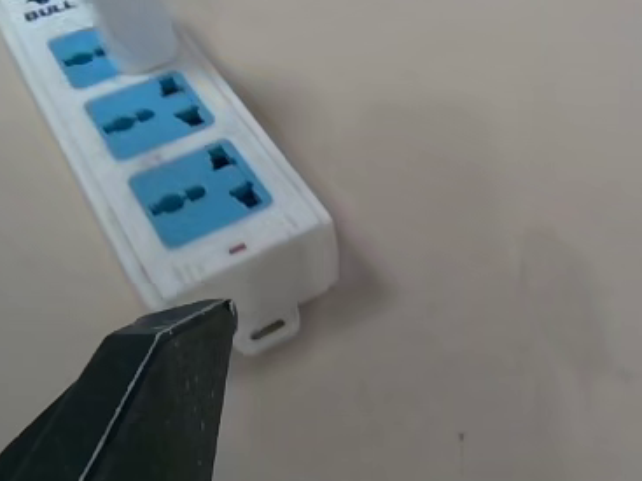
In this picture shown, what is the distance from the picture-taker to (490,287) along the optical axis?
216 mm

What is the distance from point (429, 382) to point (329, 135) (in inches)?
4.35

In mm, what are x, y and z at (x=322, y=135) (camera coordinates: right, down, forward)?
(1, -40, 266)

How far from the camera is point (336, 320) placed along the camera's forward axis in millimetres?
215

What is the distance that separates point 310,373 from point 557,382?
71 millimetres

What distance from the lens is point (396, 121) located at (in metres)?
0.270

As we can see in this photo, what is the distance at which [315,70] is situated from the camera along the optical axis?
292 mm

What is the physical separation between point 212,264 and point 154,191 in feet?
0.113

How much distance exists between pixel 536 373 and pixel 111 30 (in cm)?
17.5

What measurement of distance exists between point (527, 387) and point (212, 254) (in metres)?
0.096

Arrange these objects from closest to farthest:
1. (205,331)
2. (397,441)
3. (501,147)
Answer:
1. (205,331)
2. (397,441)
3. (501,147)

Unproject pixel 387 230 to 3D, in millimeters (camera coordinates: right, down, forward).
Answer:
(23, -4, 235)

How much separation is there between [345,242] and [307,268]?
0.031 metres

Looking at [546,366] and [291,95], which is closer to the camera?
[546,366]

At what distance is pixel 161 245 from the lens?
0.196 meters

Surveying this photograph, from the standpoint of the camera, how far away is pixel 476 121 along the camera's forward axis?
268mm

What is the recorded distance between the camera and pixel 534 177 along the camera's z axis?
247mm

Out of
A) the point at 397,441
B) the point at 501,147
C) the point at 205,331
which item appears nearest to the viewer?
the point at 205,331

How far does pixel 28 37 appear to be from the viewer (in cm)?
26.0

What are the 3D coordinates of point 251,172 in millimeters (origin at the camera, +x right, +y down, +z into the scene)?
(-21, -21, 213)

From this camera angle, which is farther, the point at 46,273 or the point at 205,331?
the point at 46,273

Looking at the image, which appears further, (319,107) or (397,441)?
(319,107)

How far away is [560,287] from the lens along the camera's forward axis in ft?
0.699
